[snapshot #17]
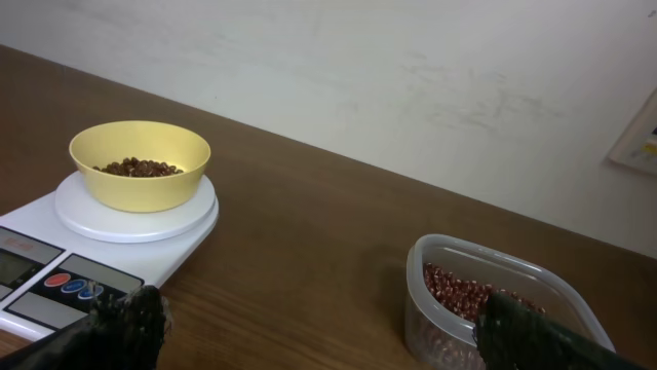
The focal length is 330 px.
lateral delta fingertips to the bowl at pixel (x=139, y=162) Left by 202 millimeters.
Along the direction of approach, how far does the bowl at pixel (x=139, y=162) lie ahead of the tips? 261 millimeters.
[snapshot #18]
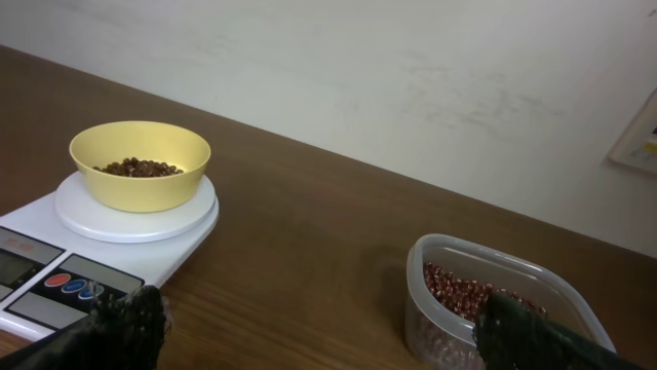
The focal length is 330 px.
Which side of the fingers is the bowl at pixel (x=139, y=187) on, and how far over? Left by 159 millimeters.
